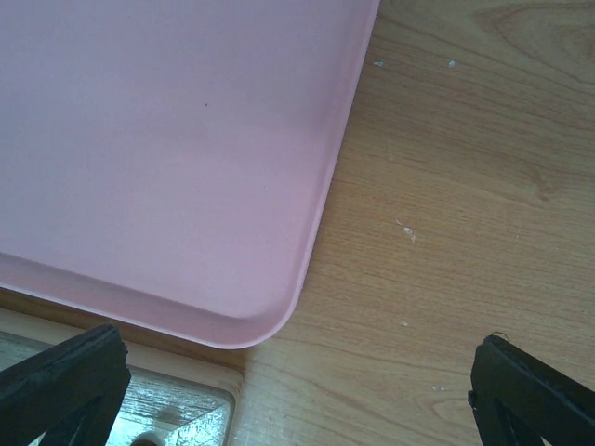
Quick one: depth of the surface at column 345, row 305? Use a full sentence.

The photo places the surface at column 345, row 305 at a depth of 18.5 cm.

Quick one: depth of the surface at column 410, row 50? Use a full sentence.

The photo places the surface at column 410, row 50 at a depth of 17.7 cm.

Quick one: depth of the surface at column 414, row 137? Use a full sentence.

The photo places the surface at column 414, row 137 at a depth of 17.9 cm.

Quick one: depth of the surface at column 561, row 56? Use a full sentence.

The photo places the surface at column 561, row 56 at a depth of 17.5 cm.

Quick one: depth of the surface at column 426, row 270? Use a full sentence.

The photo places the surface at column 426, row 270 at a depth of 18.3 cm.

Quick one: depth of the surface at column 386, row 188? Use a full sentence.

The photo places the surface at column 386, row 188 at a depth of 18.1 cm.

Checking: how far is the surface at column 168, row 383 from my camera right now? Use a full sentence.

In this image, the depth of the surface at column 168, row 383 is roughly 16.5 cm.

